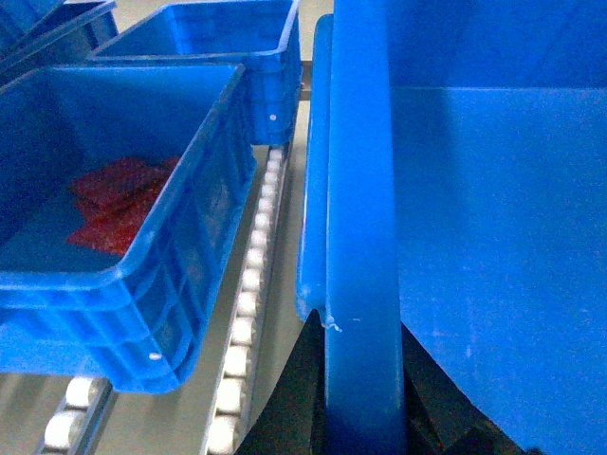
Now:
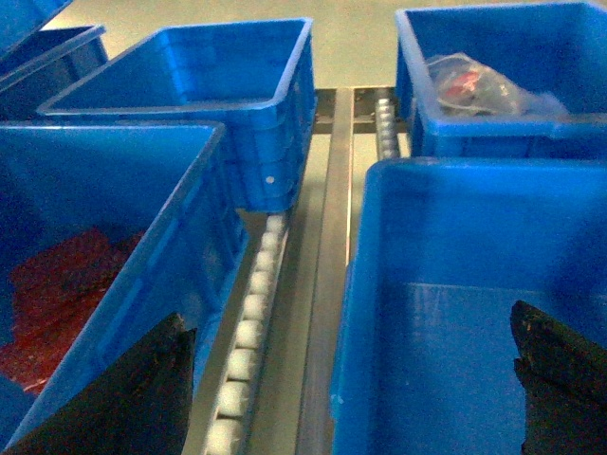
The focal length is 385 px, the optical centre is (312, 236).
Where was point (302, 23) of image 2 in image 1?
[290, 1]
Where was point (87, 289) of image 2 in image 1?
[139, 190]
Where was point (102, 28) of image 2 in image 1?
[114, 4]
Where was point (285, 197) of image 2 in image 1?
[284, 133]
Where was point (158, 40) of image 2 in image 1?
[166, 14]
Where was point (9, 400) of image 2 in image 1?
[90, 259]
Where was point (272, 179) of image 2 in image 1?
[274, 117]
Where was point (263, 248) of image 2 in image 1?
[268, 170]
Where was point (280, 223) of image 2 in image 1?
[280, 154]
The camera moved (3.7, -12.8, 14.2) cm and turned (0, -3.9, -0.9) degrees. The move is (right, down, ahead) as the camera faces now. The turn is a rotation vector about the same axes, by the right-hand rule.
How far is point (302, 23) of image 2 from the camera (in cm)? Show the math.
In image 1: (290, 1)
Lens distortion: small
Without the rotation = (290, 1) rotated by (0, 3.9, 0.9) degrees = (320, 1)
Parallax in y = 1 − 23 = -22 px
Pixels from centre = 1 − 236 = -235 px
Depth = (focal length × move down − pixels from centre × move ahead) ÷ parallax = (385 × (-12.8) − (-235) × 14.2) ÷ (-22) = (-4928 − (-3337)) ÷ (-22) = -1591 ÷ (-22) = 72.3 cm
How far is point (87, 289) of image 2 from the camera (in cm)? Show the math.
In image 1: (139, 190)
Lens distortion: small
Without the rotation = (139, 190) rotated by (0, 3.9, 0.9) degrees = (170, 189)
Parallax in y = 189 − 289 = -100 px
Pixels from centre = 189 − 236 = -47 px
Depth = (focal length × move down − pixels from centre × move ahead) ÷ parallax = (385 × (-12.8) − (-47) × 14.2) ÷ (-100) = (-4928 − (-667.4)) ÷ (-100) = -4260.6 ÷ (-100) = 42.6 cm
